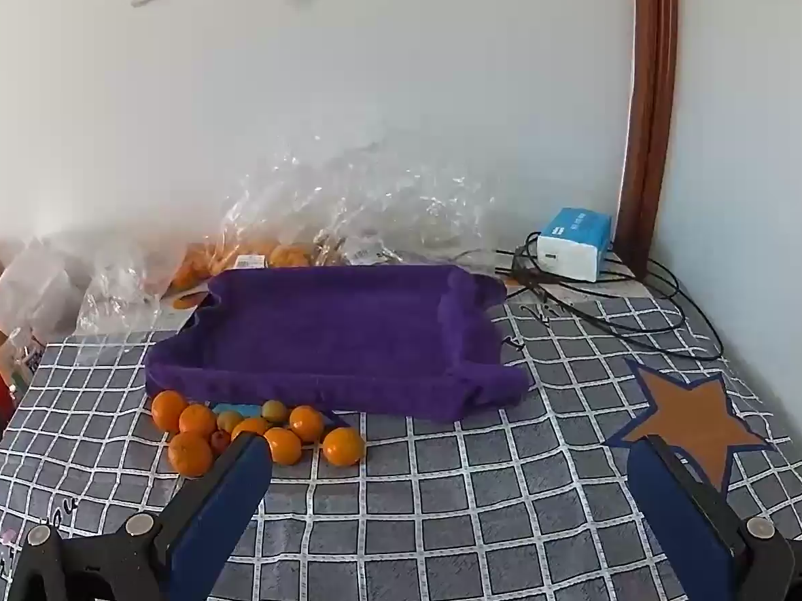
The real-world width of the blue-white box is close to 9.4 centimetres.
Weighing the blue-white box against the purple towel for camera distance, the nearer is the purple towel.
